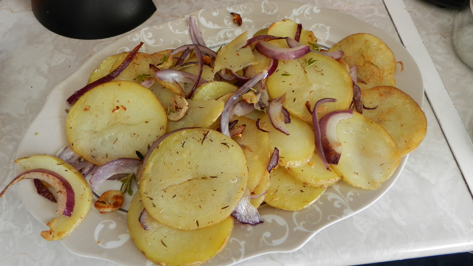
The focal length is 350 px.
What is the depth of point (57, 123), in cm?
23.7
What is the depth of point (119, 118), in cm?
22.2
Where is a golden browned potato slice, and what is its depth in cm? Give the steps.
Pixel: (194, 179)
Edge pixels: (146, 208), (241, 149)
Size in the image = √((241 - 146)² + (208 - 149)²) = 112 px
True size ≈ 6.2 cm
Distance = focal length × true size / size in the image = 350 × 6.2 / 112 = 19.4 cm
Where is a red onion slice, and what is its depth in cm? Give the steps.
Pixel: (106, 77)
Edge pixels: (68, 103), (142, 44)
Size in the image = √((142 - 68)² + (103 - 44)²) = 95 px
True size ≈ 6.4 cm
Distance = focal length × true size / size in the image = 350 × 6.4 / 95 = 23.6 cm
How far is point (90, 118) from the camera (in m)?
0.222
